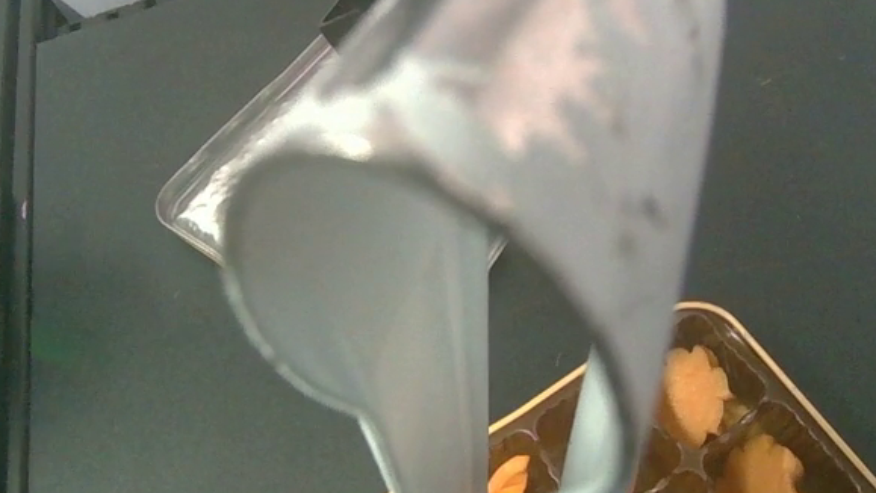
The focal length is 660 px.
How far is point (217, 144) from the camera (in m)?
0.39
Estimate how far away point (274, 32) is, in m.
0.46
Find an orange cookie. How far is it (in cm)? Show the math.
Location: (764, 466)
Edge pixels: (723, 473), (801, 473)
Span in the image = 801 - 723 = 78 px
Actual span ≈ 2.7 cm
Distance from the camera = focal length · actual span / span in the image = 660 · 2.7 / 78 = 22.8 cm
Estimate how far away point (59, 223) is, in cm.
37.7
